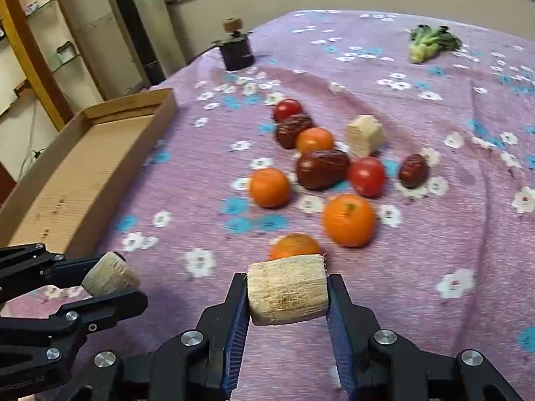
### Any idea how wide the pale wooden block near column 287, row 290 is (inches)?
About 1.2 in across.

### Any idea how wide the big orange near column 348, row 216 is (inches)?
About 1.4 in across.

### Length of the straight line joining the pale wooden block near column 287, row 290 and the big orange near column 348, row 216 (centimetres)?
9.3 cm or so.

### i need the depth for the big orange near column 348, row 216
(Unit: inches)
Somewhere near 7.3 in.

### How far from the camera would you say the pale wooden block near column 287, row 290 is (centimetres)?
It's about 10.6 cm away.

